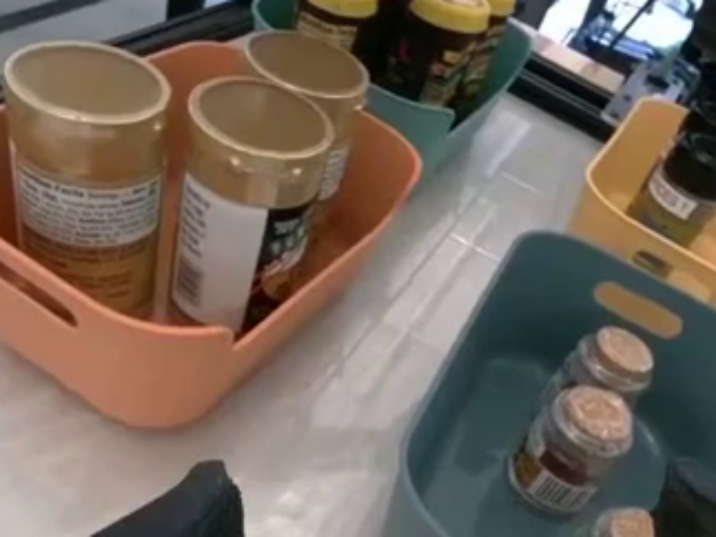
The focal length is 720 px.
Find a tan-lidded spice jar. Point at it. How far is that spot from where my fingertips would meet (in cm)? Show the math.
Where the fingertips would meet: at (447, 500), depth ≈ 11.0 cm
Tan-lidded spice jar: at (258, 132), depth ≈ 28.8 cm
Ahead = object depth − fingertip depth = 28.8 − 11.0 = 17.8 cm
Right of the fingertips ≈ -6.0 cm
Down from the fingertips ≈ -11.7 cm
Straight-line distance = √(ahead² + right² + down²) = √(17.8² + (-6.0)² + (-11.7)²) = 22.1 cm
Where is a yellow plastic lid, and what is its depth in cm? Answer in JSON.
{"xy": [435, 5], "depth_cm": 43.5}
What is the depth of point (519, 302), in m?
0.37
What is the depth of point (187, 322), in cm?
33.6
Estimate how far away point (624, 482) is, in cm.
36.4
